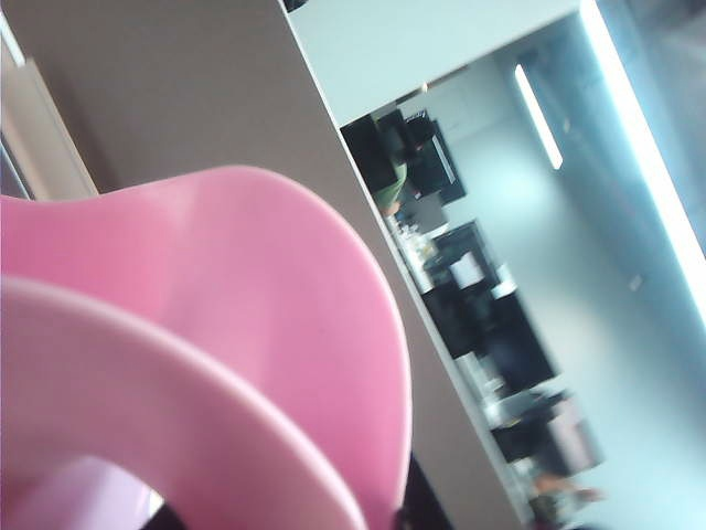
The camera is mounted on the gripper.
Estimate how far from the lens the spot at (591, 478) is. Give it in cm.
Somewhere near 443 centimeters.
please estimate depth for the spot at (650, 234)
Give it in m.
It's roughly 4.53 meters from the lens.
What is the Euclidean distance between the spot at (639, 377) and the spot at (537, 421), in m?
Approximately 1.37 meters.
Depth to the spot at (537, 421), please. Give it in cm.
The spot at (537, 421) sits about 379 centimeters away.
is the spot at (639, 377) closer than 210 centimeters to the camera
no
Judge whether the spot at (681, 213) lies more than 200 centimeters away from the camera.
yes
